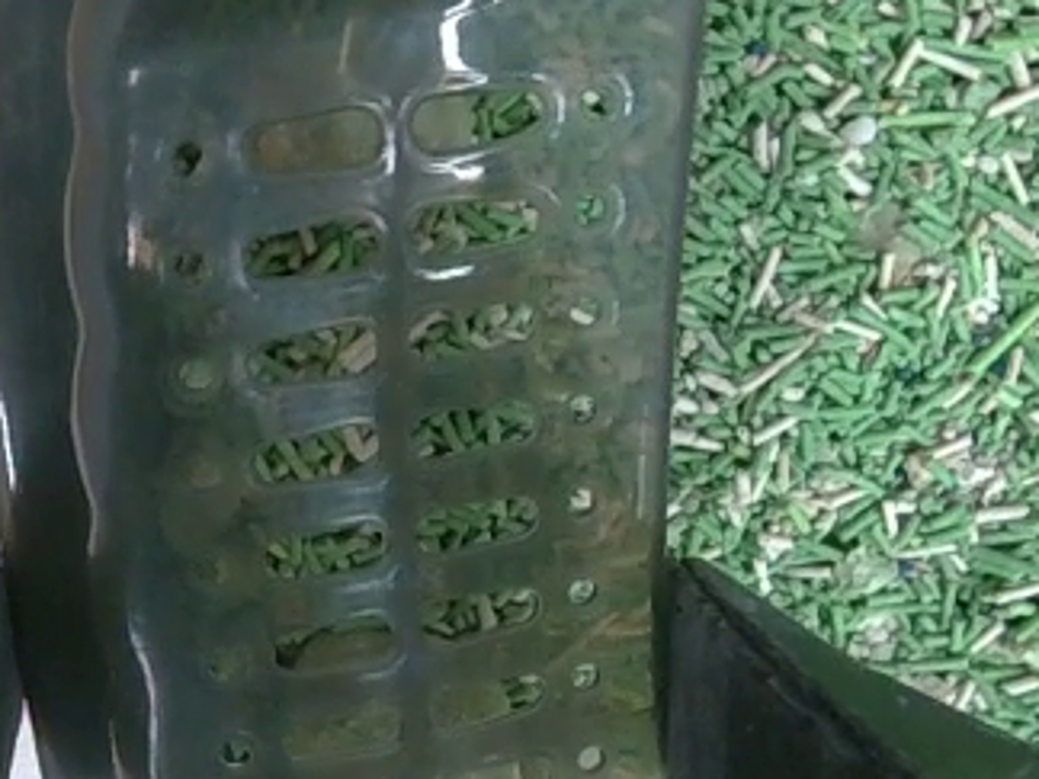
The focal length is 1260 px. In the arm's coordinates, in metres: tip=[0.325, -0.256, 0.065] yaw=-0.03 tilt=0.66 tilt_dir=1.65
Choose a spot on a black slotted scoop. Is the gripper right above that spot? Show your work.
Black slotted scoop: at (386, 30)
Where the gripper would land: (341, 592)
Error right in the image ≈ 0.006 m
Error up in the image ≈ 0.062 m
Image right, in the arm's axes = (cos(yaw), sin(yaw)) = (cos(-0.03), sin(-0.03)) = (1.000, -0.030)
Image up, in the arm's axes = (-sin(yaw), cos(yaw)) = (0.030, 1.000)
Move = error right · image right + error up · image up = 0.006 · (1.000, -0.030) + 0.062 · (0.030, 1.000) = (0.008, 0.062) m
Goal = tip + move = (0.325, -0.256) + (0.008, 0.062) = (0.333, -0.194) m
Length of the move = √(0.008² + 0.062²) = 0.063 m
Lined up (within 0.02 m)? 0.063 ≥ 0.02, so no
